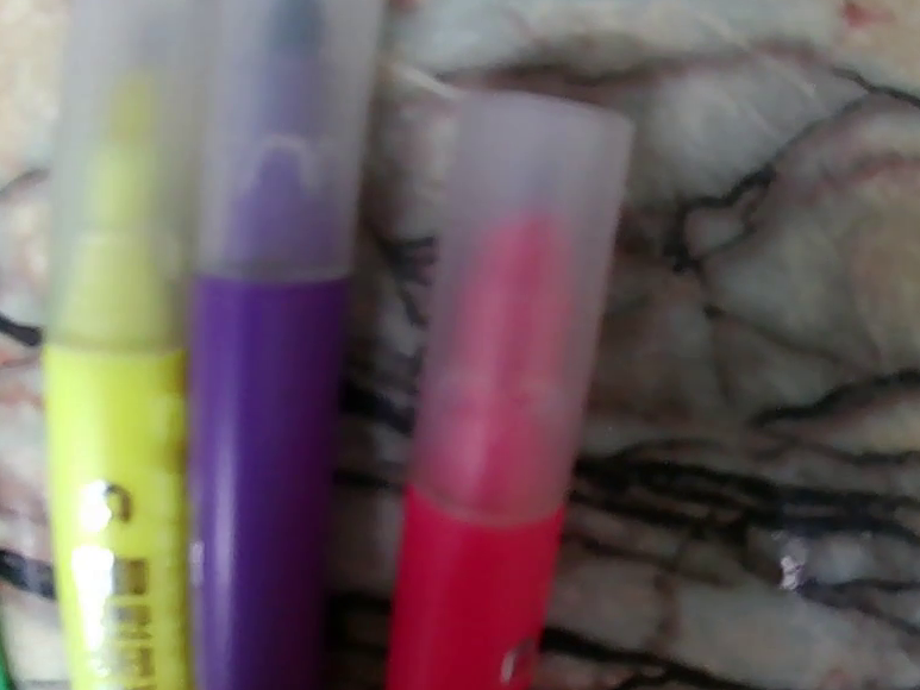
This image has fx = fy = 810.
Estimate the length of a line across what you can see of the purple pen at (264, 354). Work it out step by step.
Real size ≈ 1.5 cm
Edges: (190, 348), (340, 362)
Size in pixels = √((340 - 190)² + (362 - 348)²) = 151 px
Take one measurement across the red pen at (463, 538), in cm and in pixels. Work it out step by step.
Real size ≈ 1.4 cm
Edges: (403, 529), (556, 554)
Size in pixels = √((556 - 403)² + (554 - 529)²) = 155 px
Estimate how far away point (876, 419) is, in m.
0.075
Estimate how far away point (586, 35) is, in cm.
7.0
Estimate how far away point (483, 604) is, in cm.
6.8
